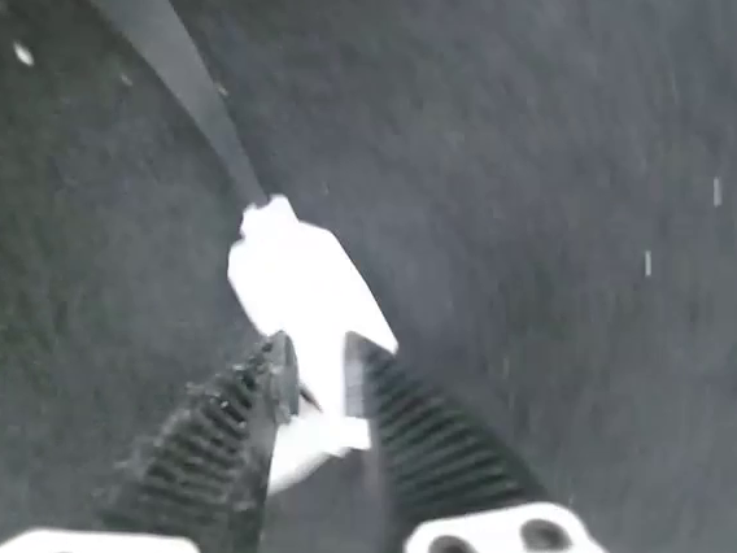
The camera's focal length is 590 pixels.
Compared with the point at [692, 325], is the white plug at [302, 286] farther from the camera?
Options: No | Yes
No
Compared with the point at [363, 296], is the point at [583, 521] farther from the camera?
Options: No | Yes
Yes
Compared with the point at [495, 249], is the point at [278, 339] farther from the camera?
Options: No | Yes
No
